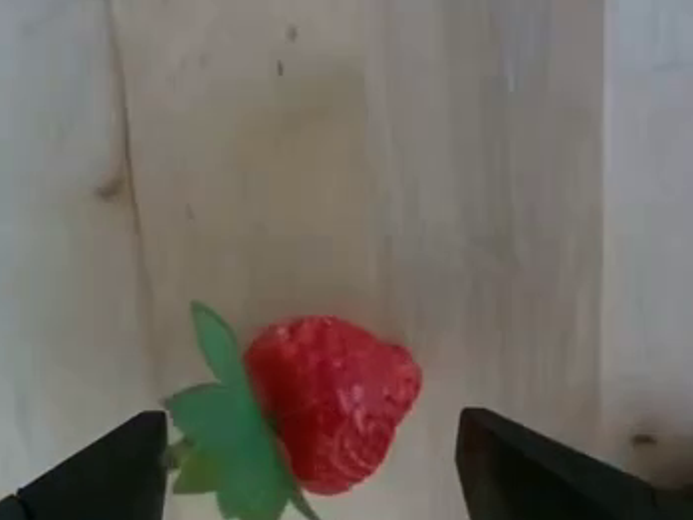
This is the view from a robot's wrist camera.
The lateral and vertical move bringing the gripper in line with the red strawberry at pixel (333, 377) is 0.1cm right and 1.1cm up.
To face the toy strawberry at pixel (289, 425) head-on, the hand should translate 0.6cm left and 0.3cm up.
